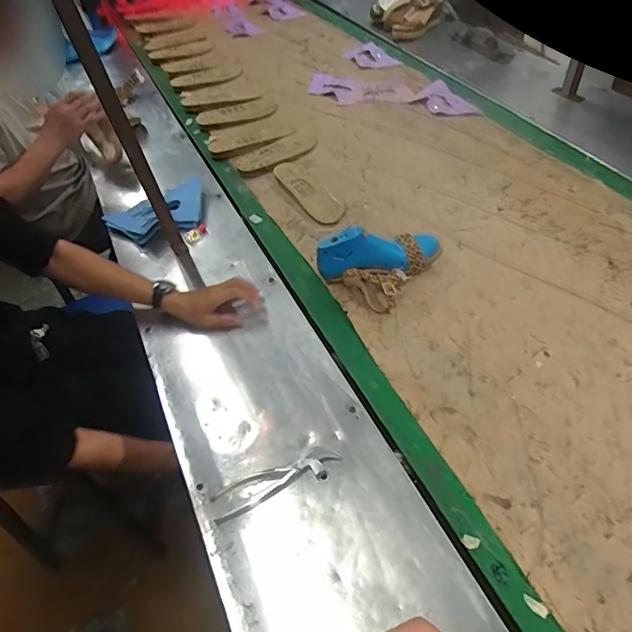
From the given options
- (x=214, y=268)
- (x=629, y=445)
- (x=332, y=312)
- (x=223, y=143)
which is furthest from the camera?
(x=223, y=143)

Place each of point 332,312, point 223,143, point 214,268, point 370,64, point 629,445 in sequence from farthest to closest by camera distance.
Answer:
1. point 370,64
2. point 223,143
3. point 214,268
4. point 332,312
5. point 629,445

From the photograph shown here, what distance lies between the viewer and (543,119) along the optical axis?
4.391ft

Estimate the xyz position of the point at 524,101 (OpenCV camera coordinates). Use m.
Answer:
(0.615, -0.632, 1.391)

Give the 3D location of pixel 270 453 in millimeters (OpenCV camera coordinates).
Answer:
(-74, 221, 762)

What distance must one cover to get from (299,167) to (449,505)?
87.7 cm

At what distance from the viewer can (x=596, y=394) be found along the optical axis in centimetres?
73.2

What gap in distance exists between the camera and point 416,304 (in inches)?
34.94

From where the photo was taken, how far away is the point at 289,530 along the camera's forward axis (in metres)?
0.858

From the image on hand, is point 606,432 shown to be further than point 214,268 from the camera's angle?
No

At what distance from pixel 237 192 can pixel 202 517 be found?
78.8 cm

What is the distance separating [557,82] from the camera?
143.2 centimetres

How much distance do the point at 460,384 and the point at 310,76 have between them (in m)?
1.216

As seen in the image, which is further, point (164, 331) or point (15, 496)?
point (15, 496)

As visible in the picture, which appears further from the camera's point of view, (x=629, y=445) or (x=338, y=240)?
(x=338, y=240)

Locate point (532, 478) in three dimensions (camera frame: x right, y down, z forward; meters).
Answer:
(0.306, 0.229, 0.666)

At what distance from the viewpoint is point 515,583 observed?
1.937 ft

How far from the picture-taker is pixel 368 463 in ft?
2.304

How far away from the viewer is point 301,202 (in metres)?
1.108

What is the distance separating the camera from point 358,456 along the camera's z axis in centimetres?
71.2

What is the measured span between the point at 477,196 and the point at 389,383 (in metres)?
0.530

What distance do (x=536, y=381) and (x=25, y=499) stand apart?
4.576 feet

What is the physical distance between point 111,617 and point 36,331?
84.1 cm
